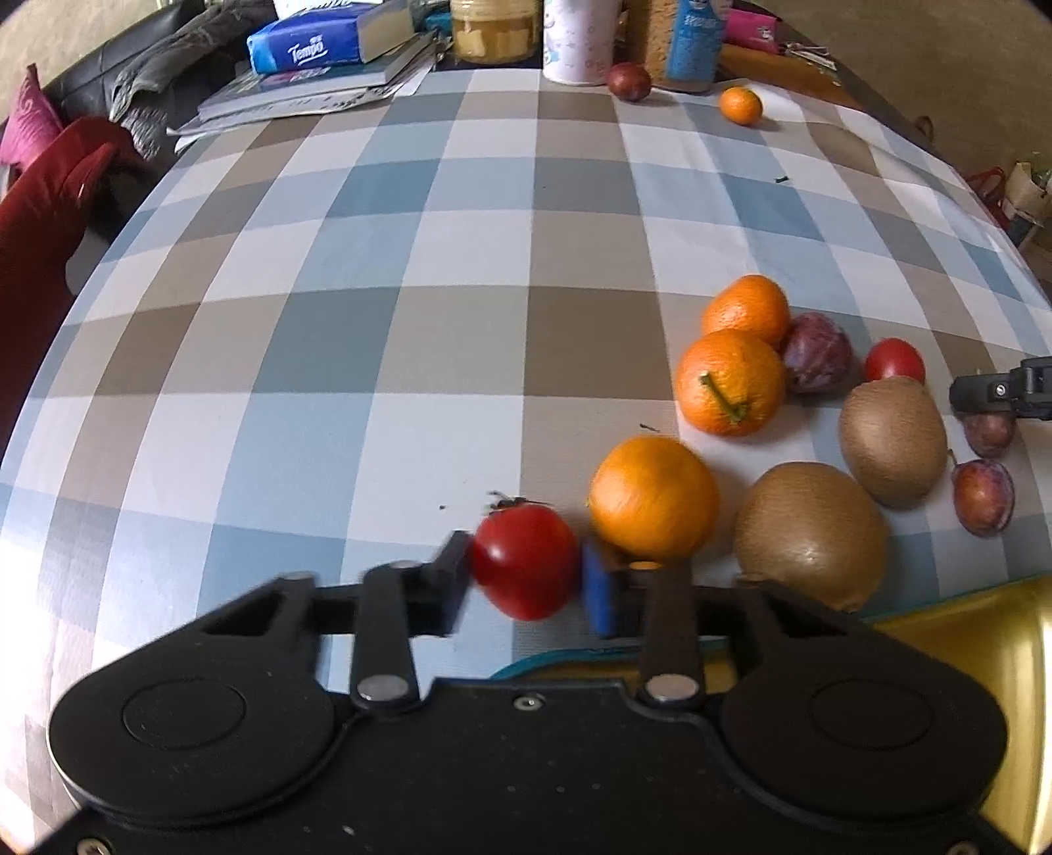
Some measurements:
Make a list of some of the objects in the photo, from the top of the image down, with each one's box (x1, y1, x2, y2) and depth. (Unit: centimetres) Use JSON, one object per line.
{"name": "glass jar", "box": [450, 0, 539, 64], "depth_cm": 35.4}
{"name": "blue tissue pack", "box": [247, 0, 414, 74], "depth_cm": 33.3}
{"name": "white patterned cup", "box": [542, 0, 620, 86], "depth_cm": 31.8}
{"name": "magazine", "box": [198, 33, 433, 120], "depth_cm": 36.8}
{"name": "magazine", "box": [168, 46, 436, 153], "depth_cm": 37.5}
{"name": "purple plum", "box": [782, 312, 853, 393], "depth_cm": 18.1}
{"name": "brown kiwi", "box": [839, 376, 947, 509], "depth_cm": 15.0}
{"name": "brown kiwi", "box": [734, 462, 889, 610], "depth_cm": 12.7}

